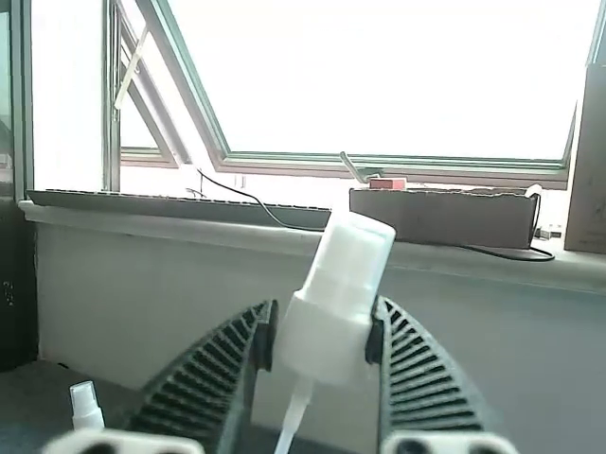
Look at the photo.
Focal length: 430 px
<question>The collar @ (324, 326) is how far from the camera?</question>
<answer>It's 4.7in away.</answer>
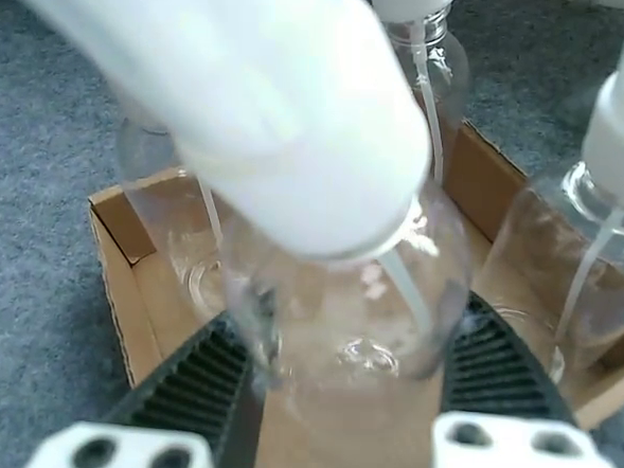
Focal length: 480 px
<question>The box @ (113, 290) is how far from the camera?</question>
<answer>It's 7.2in away.</answer>
